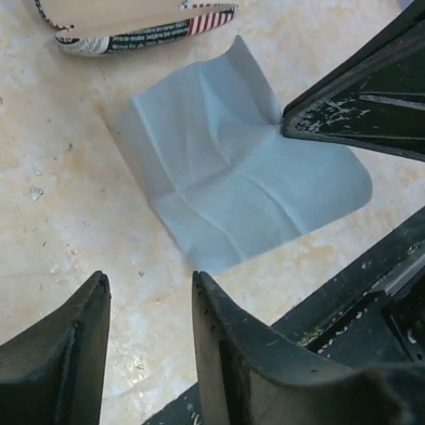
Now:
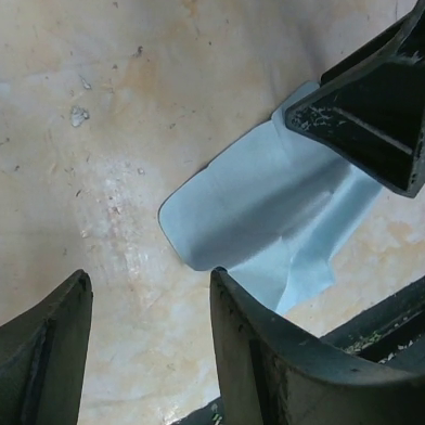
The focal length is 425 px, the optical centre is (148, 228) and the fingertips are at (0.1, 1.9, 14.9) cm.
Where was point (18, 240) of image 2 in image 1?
[6, 281]
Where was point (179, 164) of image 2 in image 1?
[114, 215]
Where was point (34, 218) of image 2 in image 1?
[15, 265]
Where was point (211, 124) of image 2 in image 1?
[131, 184]
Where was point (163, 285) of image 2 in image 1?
[119, 303]
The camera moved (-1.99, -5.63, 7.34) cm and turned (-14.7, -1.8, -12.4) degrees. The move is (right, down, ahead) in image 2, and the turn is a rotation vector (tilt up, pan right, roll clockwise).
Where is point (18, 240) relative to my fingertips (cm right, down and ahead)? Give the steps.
Match in image 1: (6, 281)
Lens distortion: small
With the camera's turn undone = (6, 281) rotated by (14.7, 1.8, 12.4) degrees = (23, 142)
Shift in y = 142 − 240 = -98 px
Pixels from centre = 142 − 228 = -86 px
Depth = (focal length × move down − pixels from centre × move ahead) ÷ shift = (425 × (-5.63) − (-86) × 7.34) ÷ (-98) = (-2392.75 − (-631.24)) ÷ (-98) = -1761.51 ÷ (-98) = 18.0 cm
Right of the camera = (x − centre x) × depth ÷ focal length = (18 − 148) × 18.0 ÷ 425 = -5.5 cm
Down from the camera = (y − centre y) × depth ÷ focal length = (240 − 228) × 18.0 ÷ 425 = 0.5 cm
Offset = (right, down, depth) − fingertips = (-5.5, 0.5, 18.0) − (0.1, 1.9, 14.9) = (-5.6, -1.4, 3.1) cm
Is that point where the fingertips would close? no
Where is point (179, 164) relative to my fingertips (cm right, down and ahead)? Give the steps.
Match in image 1: (114, 215)
Lens distortion: small
With the camera's turn undone = (114, 215) rotated by (14.7, 1.8, 12.4) degrees = (142, 98)
Shift in y = 98 − 164 = -66 px
Pixels from centre = 98 − 228 = -130 px
Depth = (focal length × move down − pixels from centre × move ahead) ÷ shift = (425 × (-5.63) − (-130) × 7.34) ÷ (-66) = (-2392.75 − (-954.2)) ÷ (-66) = -1438.55 ÷ (-66) = 21.8 cm
Right of the camera = (x − centre x) × depth ÷ focal length = (179 − 148) × 21.8 ÷ 425 = 1.6 cm
Down from the camera = (y − centre y) × depth ÷ focal length = (164 − 228) × 21.8 ÷ 425 = -3.3 cm
Offset = (right, down, depth) − fingertips = (1.6, -3.3, 21.8) − (0.1, 1.9, 14.9) = (1.5, -5.2, 6.9) cm
Is that point where the fingertips would close? no
